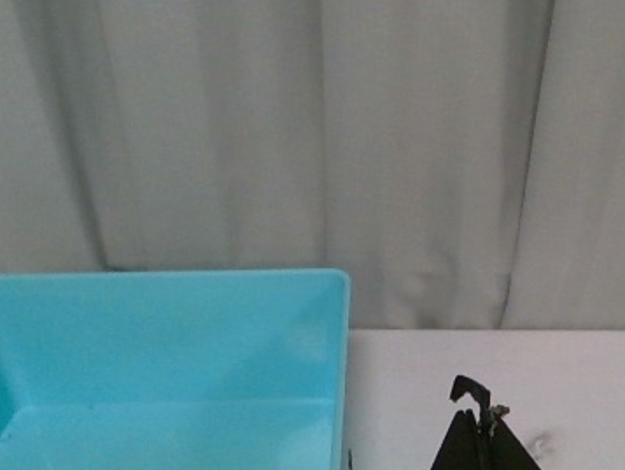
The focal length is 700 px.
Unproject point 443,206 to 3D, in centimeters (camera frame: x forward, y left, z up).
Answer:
(47.3, -9.0, 2.0)

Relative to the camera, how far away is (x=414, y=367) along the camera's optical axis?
514 mm

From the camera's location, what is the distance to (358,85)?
1.399 ft

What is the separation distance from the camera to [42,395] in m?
0.493

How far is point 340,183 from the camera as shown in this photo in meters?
0.466

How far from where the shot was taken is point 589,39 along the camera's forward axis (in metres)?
0.393

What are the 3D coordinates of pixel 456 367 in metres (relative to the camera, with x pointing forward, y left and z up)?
(0.511, -0.107, -0.099)

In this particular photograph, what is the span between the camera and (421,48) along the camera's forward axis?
0.412 metres

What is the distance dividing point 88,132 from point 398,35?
0.685 feet

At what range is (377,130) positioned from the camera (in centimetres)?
44.3

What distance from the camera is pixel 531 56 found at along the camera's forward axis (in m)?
0.424

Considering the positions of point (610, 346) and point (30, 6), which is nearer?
point (30, 6)

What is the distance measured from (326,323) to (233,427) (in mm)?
94

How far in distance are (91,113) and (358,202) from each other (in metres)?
0.178

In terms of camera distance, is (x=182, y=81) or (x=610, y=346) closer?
(x=182, y=81)

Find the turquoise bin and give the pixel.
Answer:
(335, 418)

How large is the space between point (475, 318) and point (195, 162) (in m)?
0.241

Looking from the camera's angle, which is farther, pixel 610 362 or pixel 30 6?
pixel 610 362
